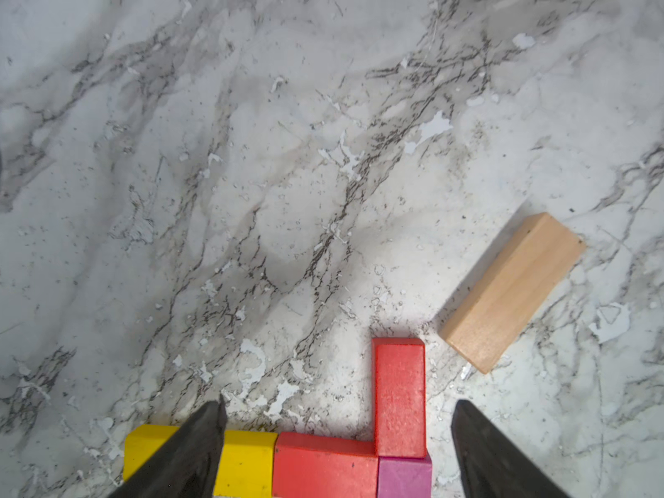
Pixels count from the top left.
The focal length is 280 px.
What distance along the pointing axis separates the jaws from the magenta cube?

2.7 centimeters.

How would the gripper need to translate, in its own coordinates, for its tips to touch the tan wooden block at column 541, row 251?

Right by 11.8 centimeters; up by 1.8 centimeters; forward by 7.8 centimeters.

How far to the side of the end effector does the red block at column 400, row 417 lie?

Right by 4.0 centimeters.

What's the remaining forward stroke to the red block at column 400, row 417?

4.2 centimeters.

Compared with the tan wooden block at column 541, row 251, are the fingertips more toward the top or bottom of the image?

Bottom.

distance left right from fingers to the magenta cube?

Right by 4.3 centimeters.

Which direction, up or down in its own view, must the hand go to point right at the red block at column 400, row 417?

Down.

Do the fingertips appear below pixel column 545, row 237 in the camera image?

Yes.

